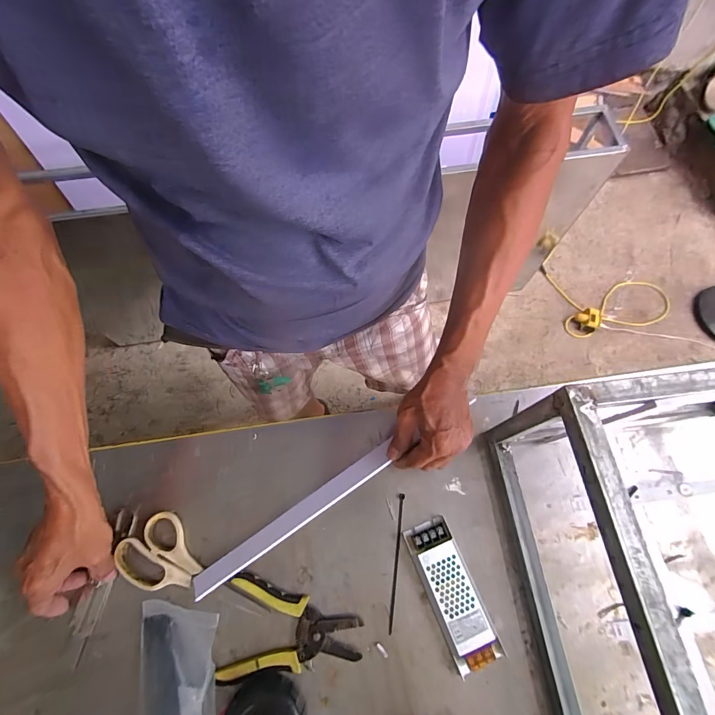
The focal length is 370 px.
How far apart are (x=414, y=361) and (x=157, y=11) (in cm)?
60.5

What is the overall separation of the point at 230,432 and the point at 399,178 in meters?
0.376

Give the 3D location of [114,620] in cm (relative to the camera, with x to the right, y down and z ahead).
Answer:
(-27.2, 29.4, 41.1)

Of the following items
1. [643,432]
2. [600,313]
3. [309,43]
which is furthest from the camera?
[600,313]

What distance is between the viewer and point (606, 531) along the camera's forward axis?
0.272 m

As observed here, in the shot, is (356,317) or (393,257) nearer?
(393,257)

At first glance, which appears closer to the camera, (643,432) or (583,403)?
(583,403)

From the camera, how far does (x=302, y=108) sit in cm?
19.3

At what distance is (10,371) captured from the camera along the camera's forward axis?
1.034 feet

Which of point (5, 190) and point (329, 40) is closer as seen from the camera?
point (329, 40)

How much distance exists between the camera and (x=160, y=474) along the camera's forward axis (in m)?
0.478

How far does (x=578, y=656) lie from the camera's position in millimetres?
401

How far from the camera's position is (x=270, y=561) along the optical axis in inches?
17.08

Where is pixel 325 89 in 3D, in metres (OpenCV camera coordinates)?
(-0.016, -0.136, 0.188)

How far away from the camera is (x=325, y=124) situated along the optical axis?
0.206 meters

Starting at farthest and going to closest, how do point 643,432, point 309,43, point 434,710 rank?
point 643,432, point 434,710, point 309,43

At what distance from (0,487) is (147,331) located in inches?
38.81

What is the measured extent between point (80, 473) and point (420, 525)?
369 mm

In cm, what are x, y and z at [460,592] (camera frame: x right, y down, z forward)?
(11.3, 25.7, 40.7)

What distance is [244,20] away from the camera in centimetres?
15.4

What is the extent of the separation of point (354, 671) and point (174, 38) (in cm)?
53.4

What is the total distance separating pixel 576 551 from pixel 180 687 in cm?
45.5

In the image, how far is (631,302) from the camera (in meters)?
1.459
